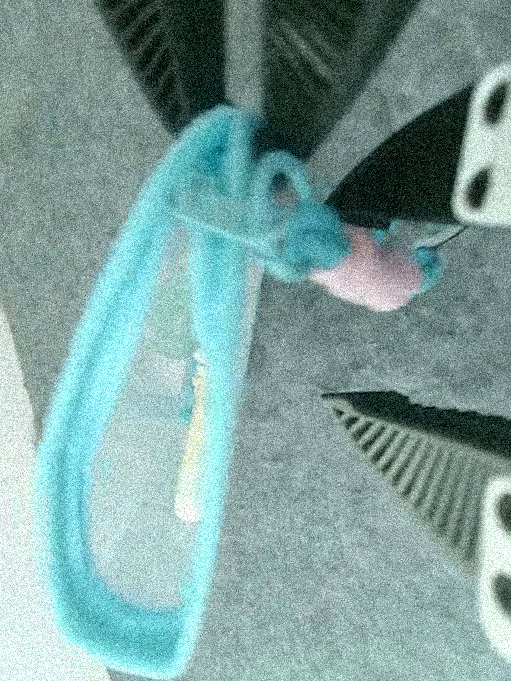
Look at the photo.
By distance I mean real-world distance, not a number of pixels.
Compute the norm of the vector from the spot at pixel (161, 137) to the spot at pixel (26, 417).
The estimated distance from the spot at pixel (26, 417) to the spot at pixel (161, 137) is 19 centimeters.
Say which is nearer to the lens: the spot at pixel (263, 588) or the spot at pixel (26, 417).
Of the spot at pixel (263, 588) and the spot at pixel (26, 417), the shallower in depth is the spot at pixel (263, 588).
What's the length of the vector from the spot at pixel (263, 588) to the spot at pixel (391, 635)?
Going straight from the spot at pixel (263, 588) to the spot at pixel (391, 635) covers 6 centimeters.
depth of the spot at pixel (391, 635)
In camera coordinates, the spot at pixel (391, 635) has a depth of 22 centimeters.
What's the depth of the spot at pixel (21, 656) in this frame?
The spot at pixel (21, 656) has a depth from the camera of 29 centimeters.
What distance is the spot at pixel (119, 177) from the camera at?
From the lens, the spot at pixel (119, 177) is about 26 centimeters away.
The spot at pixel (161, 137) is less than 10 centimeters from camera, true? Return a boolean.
False
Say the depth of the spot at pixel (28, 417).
The spot at pixel (28, 417) sits 30 centimeters from the camera.
